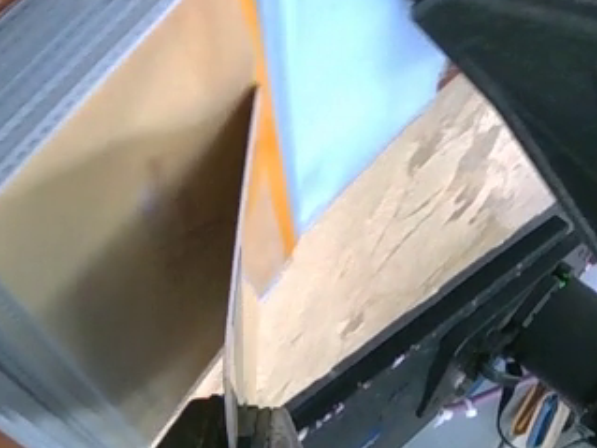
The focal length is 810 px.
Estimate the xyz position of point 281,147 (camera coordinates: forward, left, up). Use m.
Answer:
(0.159, 0.003, 0.015)

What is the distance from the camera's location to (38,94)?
0.312 ft

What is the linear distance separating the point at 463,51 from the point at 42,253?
103mm

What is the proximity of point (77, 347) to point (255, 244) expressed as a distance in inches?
2.02

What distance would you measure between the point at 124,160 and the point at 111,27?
18mm

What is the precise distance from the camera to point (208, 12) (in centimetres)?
11.1

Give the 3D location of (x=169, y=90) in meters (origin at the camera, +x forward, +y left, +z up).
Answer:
(0.111, 0.018, 0.018)

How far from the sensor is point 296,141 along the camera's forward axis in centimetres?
16.4

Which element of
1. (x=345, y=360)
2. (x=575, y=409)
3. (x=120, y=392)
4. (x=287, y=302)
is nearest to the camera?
(x=120, y=392)

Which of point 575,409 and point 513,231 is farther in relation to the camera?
point 575,409

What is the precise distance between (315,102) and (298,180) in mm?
20

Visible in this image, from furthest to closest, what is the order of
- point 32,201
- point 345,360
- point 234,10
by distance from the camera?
point 345,360 > point 234,10 > point 32,201

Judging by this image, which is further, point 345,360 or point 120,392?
point 345,360

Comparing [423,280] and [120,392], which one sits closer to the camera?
[120,392]

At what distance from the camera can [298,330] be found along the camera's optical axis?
26.1 centimetres

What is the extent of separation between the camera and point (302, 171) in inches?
6.82

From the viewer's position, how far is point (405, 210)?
0.27 metres

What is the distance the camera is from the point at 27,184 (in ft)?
0.31

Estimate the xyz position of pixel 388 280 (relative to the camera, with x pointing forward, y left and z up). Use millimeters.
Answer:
(302, -33, -21)

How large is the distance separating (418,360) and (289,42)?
28.1 centimetres

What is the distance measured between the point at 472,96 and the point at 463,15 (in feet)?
0.30

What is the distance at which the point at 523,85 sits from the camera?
0.559 feet

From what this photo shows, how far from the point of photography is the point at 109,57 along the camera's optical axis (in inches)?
3.87
